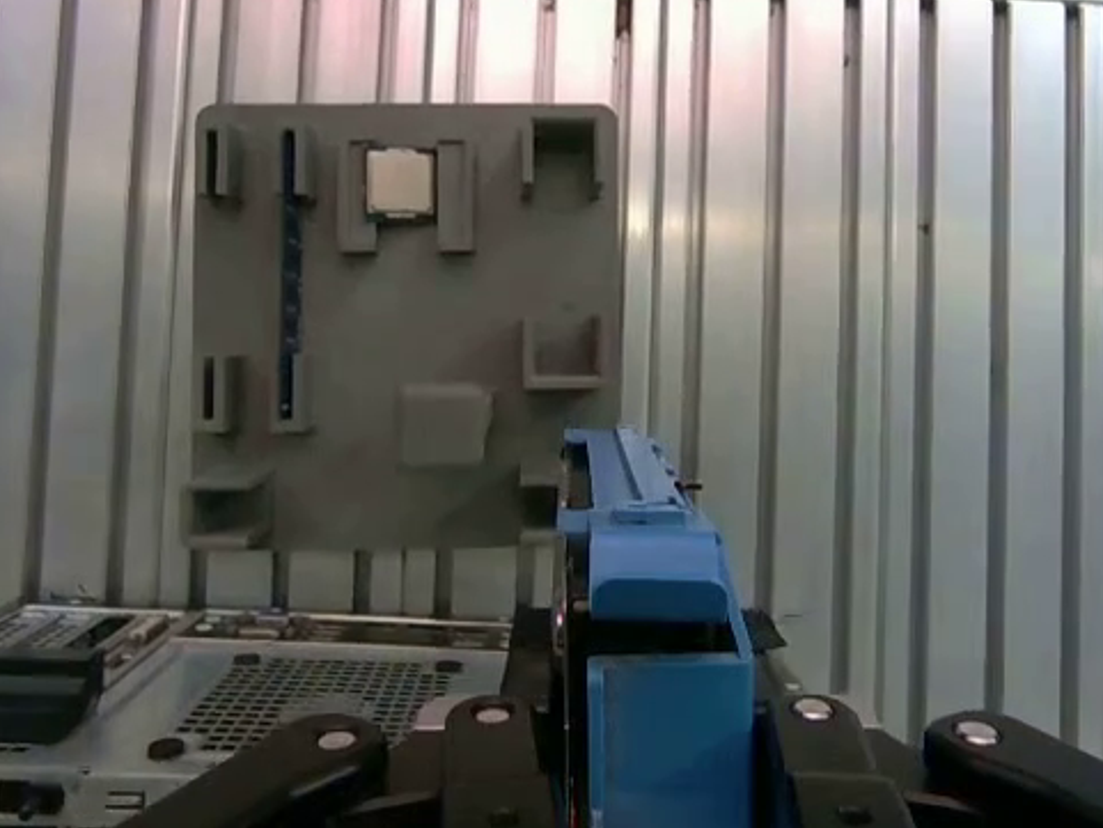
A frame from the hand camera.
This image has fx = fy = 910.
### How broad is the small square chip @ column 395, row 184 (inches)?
That'd be about 1.2 in.

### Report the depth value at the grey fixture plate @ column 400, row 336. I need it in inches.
That's 17.4 in.

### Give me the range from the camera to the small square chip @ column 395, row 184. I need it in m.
Maybe 0.439 m.

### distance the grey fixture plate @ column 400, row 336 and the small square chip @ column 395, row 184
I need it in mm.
That's roughly 73 mm.

